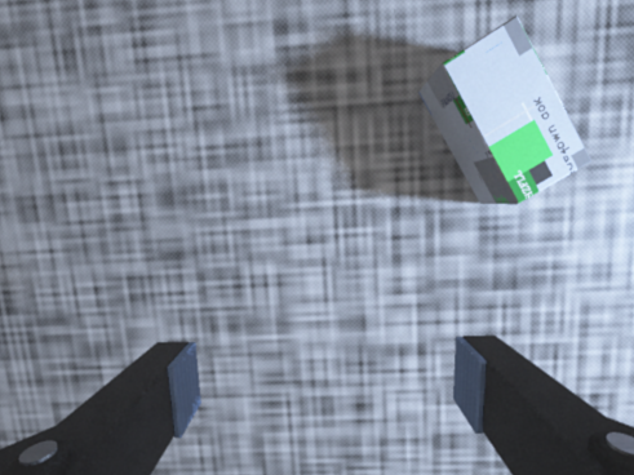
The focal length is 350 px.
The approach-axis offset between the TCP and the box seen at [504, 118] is 65 mm.
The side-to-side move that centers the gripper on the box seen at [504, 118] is 77 mm to the right.
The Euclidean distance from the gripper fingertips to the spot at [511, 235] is 150 mm.
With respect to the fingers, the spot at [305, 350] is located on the left.
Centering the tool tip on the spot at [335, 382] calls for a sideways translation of 8 mm to the right.
